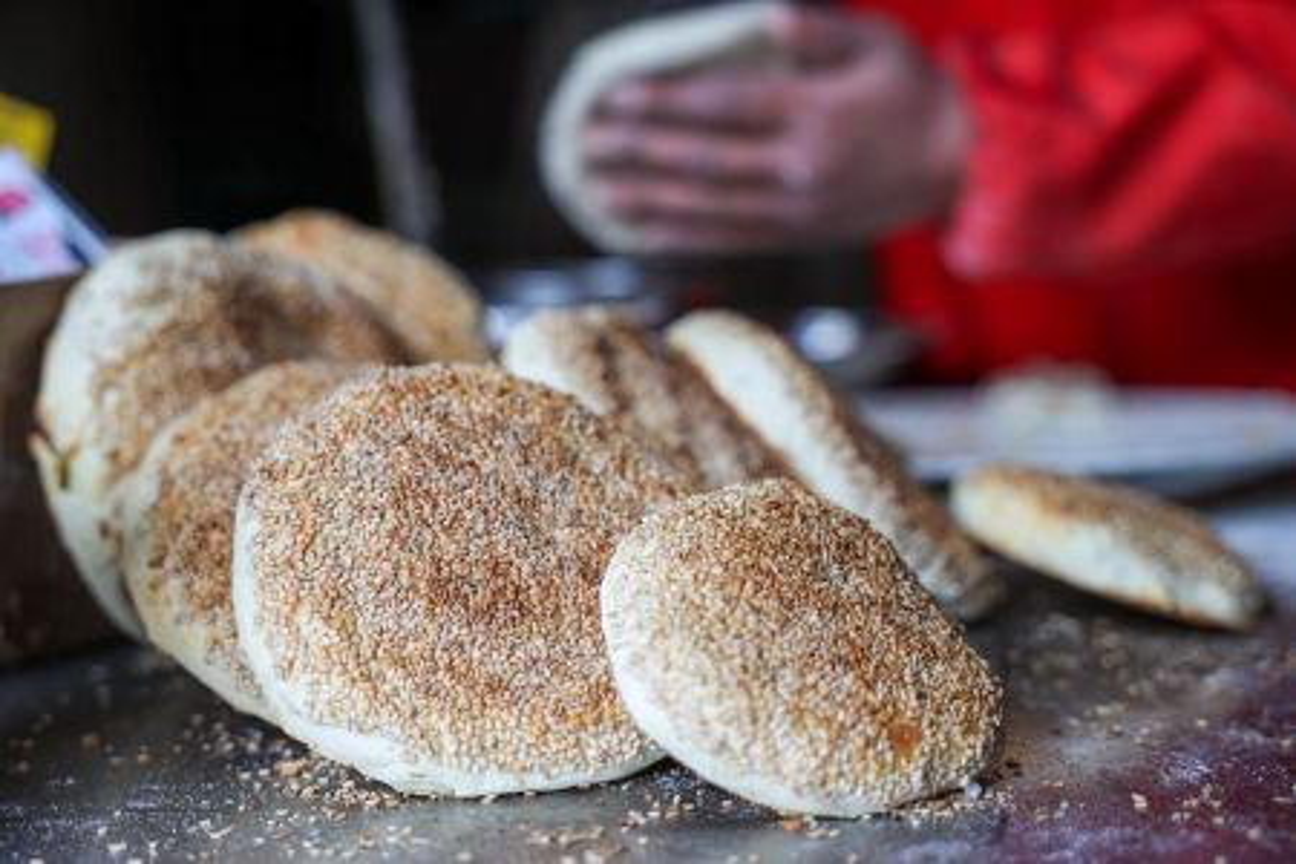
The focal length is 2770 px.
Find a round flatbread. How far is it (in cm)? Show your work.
Location: (447, 580)
Edge pixels: (401, 372), (493, 793)
Size in pixels = sqrt((493 - 401)**2 + (793 - 372)**2) = 431 px
Real size ~ 11.0 cm
Distance = focal length * real size / size in pixels = 2770 * 11.0 / 431 = 70.7 cm
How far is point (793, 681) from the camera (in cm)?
67.5
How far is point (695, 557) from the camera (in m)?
0.69
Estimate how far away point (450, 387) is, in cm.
75.5
